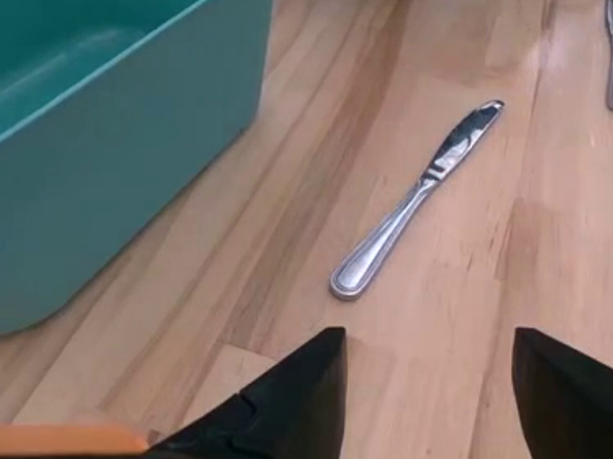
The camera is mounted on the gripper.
Assuming grippers parked at each side edge of the image and the closer one picks things up, will the right gripper pick up the blade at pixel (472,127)?

Yes

If you were moving the blade instead, would you move it left or right, as the camera sees it, to put it dead centre?

Left

